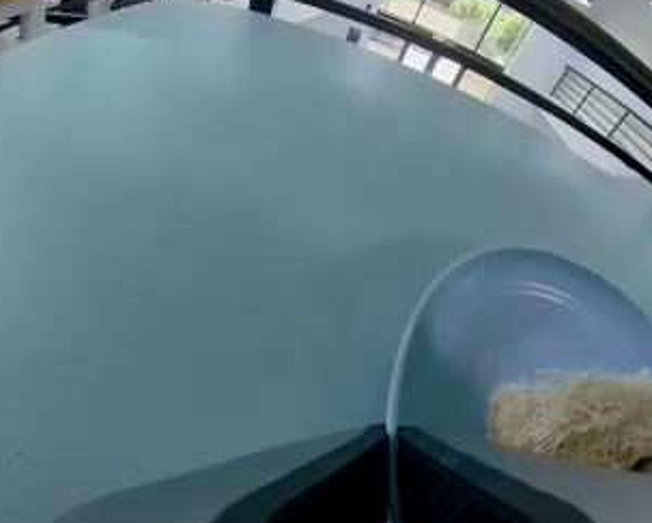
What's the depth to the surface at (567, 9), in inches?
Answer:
Depth: 19.4 inches.
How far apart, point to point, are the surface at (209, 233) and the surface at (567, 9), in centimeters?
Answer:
Close to 86.8 centimeters.
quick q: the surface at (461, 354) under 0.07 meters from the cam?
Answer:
no
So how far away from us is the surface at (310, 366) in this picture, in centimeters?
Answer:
Roughly 13.5 centimeters from the viewpoint.
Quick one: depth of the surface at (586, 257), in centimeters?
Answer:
Somewhere near 26.2 centimeters.
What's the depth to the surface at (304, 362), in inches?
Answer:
Its depth is about 5.4 inches.
